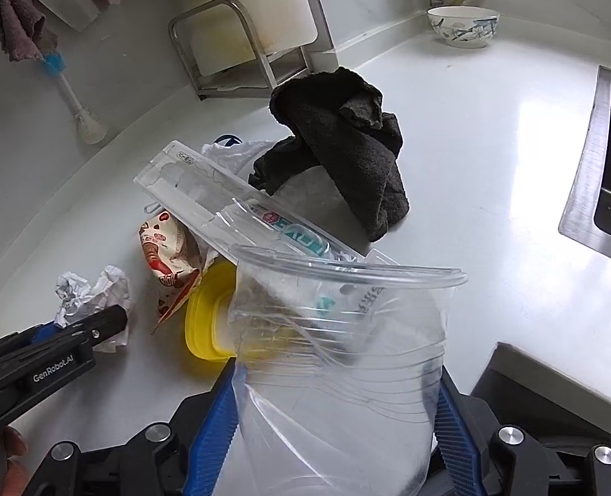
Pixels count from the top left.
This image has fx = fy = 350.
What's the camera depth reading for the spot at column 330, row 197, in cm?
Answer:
22.7 centimetres
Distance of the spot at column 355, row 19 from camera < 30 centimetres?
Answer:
nope
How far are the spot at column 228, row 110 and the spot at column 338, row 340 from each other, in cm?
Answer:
46.6 centimetres
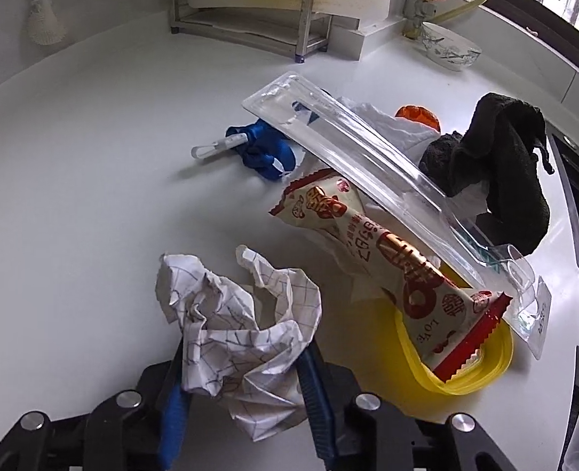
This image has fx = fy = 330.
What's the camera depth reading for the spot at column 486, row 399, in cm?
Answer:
14.3 centimetres
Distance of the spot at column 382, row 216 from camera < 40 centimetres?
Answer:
yep
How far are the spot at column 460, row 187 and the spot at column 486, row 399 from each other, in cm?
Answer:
12.8 centimetres
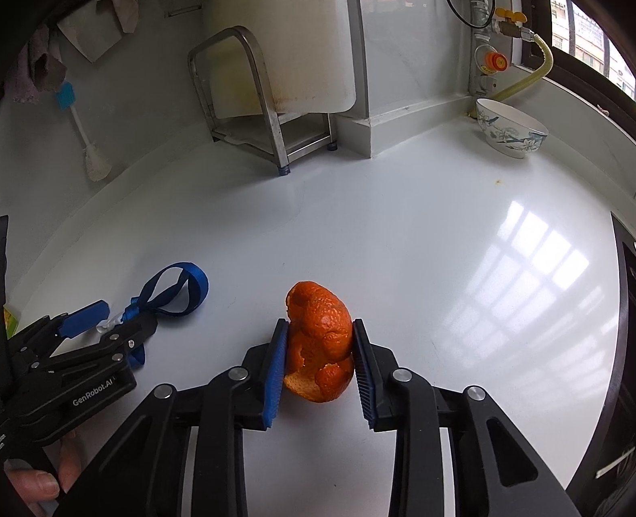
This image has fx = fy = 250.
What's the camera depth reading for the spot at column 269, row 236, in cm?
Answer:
19.5 centimetres
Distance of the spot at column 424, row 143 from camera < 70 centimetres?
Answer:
yep
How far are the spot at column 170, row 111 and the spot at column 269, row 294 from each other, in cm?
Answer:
35.0 centimetres
